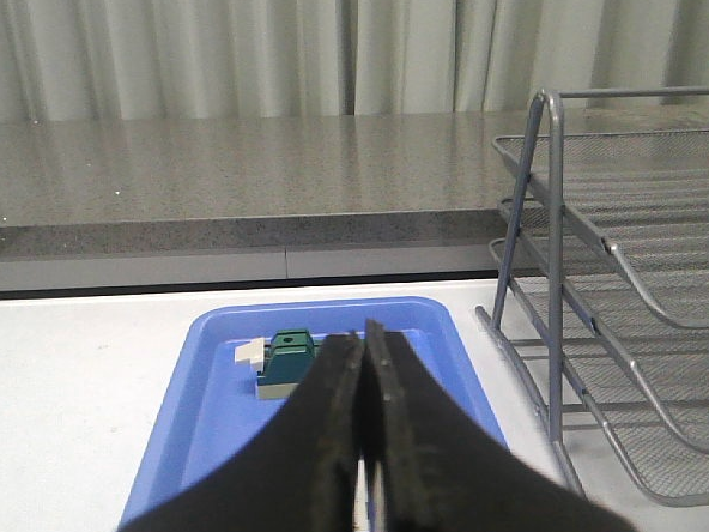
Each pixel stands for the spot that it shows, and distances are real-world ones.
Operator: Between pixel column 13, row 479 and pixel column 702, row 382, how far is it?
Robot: 22.2 inches.
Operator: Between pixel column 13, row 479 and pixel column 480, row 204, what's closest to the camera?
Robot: Pixel column 13, row 479.
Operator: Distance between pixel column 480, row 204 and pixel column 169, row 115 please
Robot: 32.6 inches.
